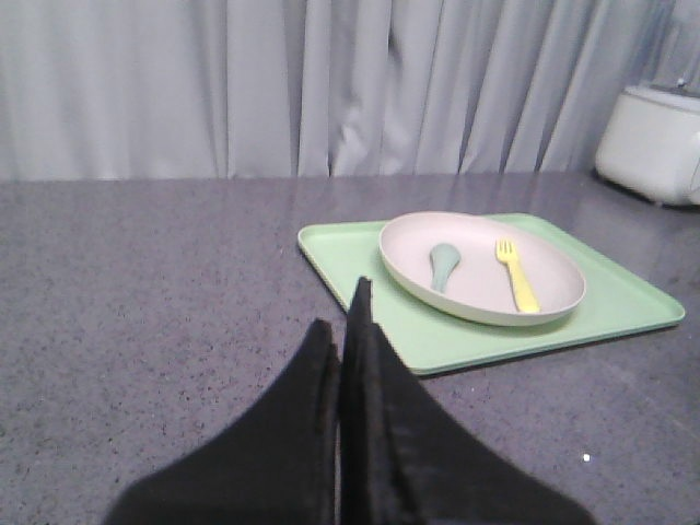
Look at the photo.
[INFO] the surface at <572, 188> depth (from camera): 38 inches
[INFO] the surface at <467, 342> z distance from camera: 19 inches
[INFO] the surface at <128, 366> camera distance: 16 inches
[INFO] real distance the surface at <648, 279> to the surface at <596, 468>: 15 inches
